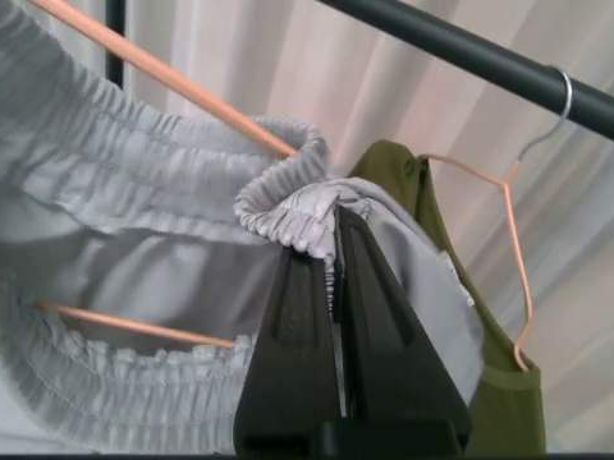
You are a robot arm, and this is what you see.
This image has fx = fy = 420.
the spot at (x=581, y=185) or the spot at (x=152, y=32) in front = spot at (x=581, y=185)
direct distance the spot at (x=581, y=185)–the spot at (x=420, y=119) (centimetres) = 40.0
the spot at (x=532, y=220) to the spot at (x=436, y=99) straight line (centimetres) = 38.5
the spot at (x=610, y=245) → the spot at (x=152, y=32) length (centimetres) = 145.0
